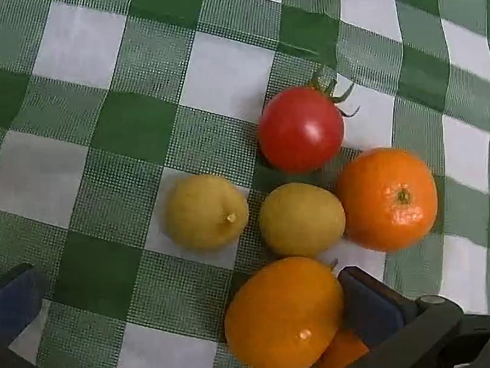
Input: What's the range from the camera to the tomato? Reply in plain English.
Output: 6.0 inches.
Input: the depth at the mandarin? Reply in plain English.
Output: It's 5.6 inches away.
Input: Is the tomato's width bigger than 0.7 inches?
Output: Yes
